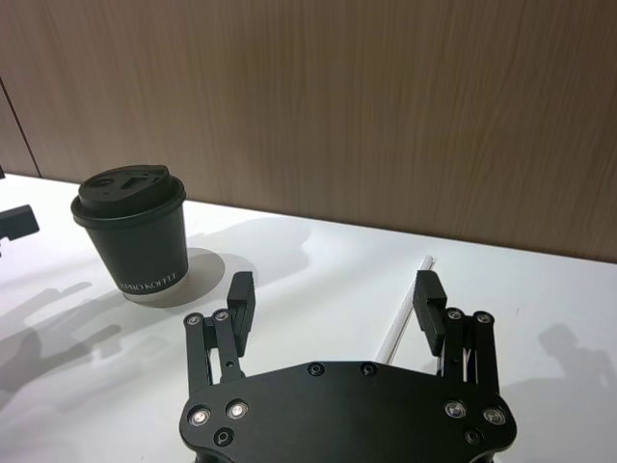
Prompt: width of the black cup? Answer in a sentence.
Response: To grasp the black cup, the gripper must open about 79 mm.

Prompt: Estimate the camera's range to the black cup. Answer in a sentence.
Response: The distance from the camera to the black cup is 293 mm.

Prompt: How much length does the black cup have? Answer in a sentence.
Response: Physically, the black cup is about 116 mm in length.

